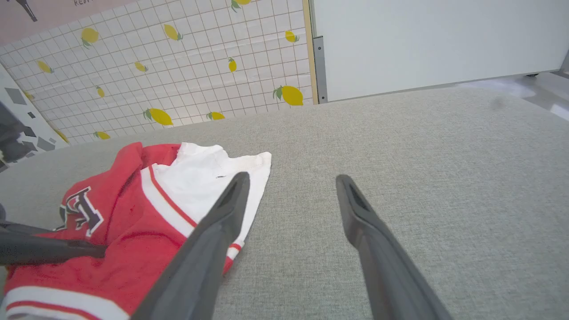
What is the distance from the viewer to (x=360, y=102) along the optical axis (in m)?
0.388

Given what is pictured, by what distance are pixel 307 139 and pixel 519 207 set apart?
0.705 ft

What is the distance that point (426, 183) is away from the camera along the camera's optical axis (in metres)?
0.205

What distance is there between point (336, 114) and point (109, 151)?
1.309ft

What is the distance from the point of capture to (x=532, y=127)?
26.0cm

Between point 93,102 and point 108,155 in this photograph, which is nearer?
point 108,155

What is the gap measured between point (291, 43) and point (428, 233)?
2.541ft

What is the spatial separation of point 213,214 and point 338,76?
106.3 centimetres

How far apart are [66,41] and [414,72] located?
144.0 centimetres

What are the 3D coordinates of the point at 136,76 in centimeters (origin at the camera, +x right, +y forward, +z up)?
(-59.2, 85.3, 32.9)

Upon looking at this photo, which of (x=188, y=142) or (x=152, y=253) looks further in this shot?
(x=188, y=142)

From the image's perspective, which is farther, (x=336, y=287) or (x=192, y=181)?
(x=192, y=181)

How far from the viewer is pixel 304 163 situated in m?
0.254

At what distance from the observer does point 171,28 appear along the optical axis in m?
0.752

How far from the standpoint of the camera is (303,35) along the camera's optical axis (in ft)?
2.497

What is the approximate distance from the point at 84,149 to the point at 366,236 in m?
0.549

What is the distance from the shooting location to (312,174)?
0.235 metres

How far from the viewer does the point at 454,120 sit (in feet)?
0.948

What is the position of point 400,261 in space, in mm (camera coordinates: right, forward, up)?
(34, 64, -31)

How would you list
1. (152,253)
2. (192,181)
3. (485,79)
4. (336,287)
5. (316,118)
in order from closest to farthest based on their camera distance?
1. (336,287)
2. (152,253)
3. (192,181)
4. (316,118)
5. (485,79)

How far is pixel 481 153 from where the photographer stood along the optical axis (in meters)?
0.230

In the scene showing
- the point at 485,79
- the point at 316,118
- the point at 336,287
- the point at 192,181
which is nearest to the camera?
the point at 336,287

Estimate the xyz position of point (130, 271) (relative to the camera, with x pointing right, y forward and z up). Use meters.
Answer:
(-0.115, 0.158, -0.084)
